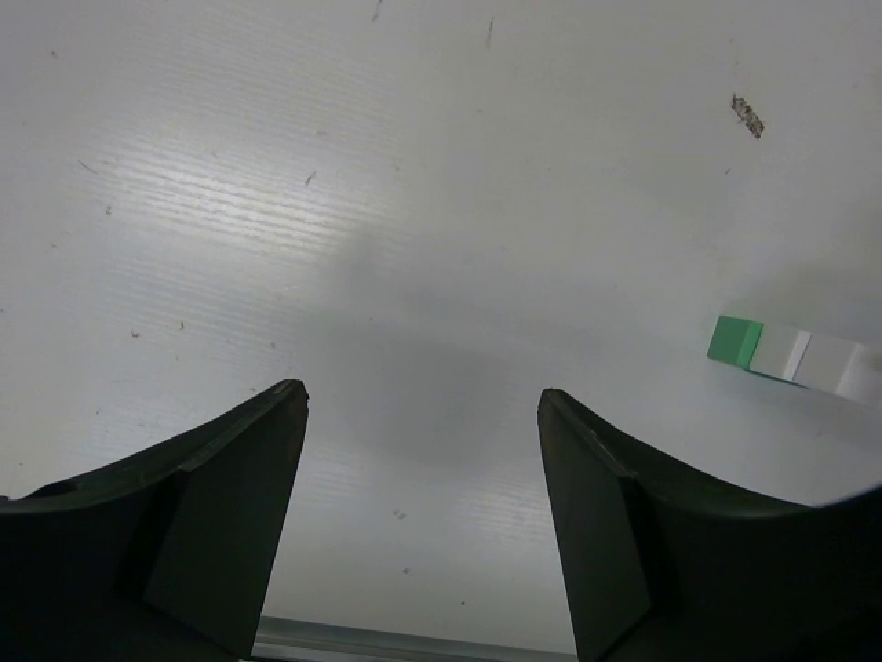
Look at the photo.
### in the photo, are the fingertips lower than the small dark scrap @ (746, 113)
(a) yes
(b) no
a

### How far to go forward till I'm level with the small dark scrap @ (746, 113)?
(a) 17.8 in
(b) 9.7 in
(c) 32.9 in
b

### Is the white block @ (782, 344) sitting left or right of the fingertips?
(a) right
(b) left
a

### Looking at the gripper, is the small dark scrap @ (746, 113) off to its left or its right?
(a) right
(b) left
a

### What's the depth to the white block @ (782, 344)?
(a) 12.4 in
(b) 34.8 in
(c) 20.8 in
a

